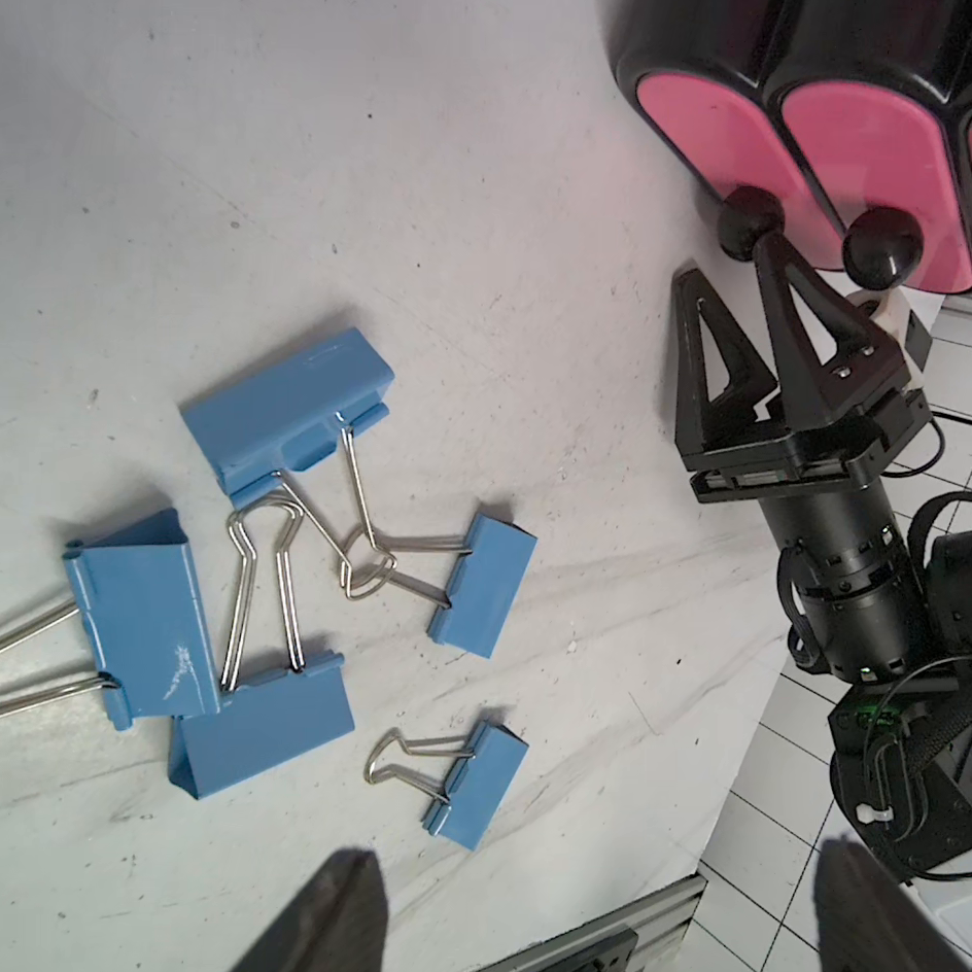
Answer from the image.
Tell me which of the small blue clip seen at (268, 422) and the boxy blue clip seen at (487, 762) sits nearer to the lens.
the small blue clip

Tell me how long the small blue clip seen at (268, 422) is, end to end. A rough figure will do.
52 millimeters

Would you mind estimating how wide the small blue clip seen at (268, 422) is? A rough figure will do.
28 millimeters

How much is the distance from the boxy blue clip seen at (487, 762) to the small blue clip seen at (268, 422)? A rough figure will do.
208 millimeters

